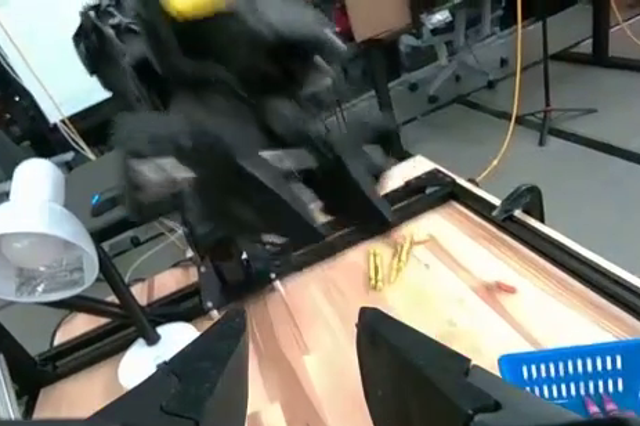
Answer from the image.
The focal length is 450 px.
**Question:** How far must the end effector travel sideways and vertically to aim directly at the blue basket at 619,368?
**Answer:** 283 millimeters to the right, 169 millimeters down

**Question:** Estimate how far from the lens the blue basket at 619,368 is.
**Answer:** 370 millimeters

